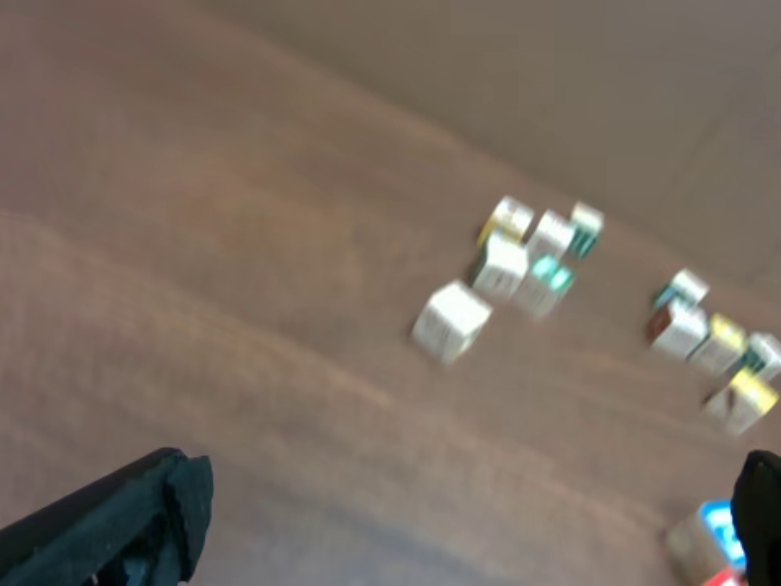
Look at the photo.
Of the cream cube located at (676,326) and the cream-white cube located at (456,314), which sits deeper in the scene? cream cube
